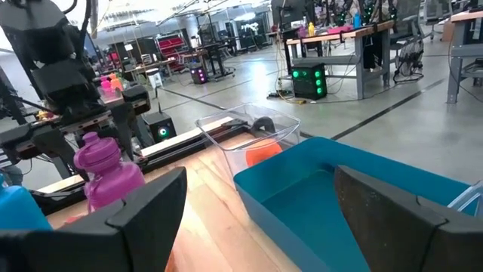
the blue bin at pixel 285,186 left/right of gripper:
right
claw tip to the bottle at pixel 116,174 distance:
26.9 cm
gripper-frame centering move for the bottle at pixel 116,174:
left: 17.1 cm, then down: 10.4 cm
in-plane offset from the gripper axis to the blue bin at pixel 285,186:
right: 6.8 cm, then down: 18.2 cm
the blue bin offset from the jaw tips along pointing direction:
27.6 cm
